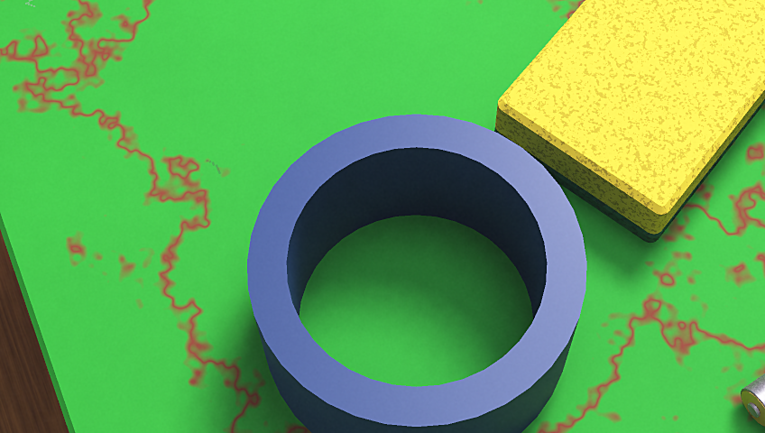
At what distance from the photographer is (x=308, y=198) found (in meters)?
0.41

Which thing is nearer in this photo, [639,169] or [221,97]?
[639,169]

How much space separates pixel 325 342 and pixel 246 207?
0.182ft

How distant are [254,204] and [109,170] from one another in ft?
0.17

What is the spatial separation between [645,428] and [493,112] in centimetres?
12.1

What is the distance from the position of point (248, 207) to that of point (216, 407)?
0.230 ft

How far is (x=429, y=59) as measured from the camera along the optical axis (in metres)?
0.49

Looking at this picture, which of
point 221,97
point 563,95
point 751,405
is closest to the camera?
point 751,405

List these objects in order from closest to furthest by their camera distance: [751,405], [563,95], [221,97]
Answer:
[751,405] < [563,95] < [221,97]

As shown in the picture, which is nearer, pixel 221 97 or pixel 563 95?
pixel 563 95

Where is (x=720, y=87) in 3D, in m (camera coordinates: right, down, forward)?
(0.111, -0.042, 0.451)

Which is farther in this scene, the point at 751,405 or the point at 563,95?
the point at 563,95

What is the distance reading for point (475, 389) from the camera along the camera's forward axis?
0.38 metres

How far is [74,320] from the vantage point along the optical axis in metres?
0.45

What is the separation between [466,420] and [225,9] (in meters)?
0.19

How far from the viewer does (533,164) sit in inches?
16.29

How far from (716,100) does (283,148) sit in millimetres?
146

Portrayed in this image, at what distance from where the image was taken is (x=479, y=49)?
1.601ft

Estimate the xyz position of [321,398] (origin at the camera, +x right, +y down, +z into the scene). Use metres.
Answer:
(-0.017, 0.051, 0.384)

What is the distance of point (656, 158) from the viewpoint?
1.444ft

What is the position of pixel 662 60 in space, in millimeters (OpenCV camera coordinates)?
(93, -52, 456)

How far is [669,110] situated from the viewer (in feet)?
1.47

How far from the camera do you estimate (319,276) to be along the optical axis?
17.78 inches
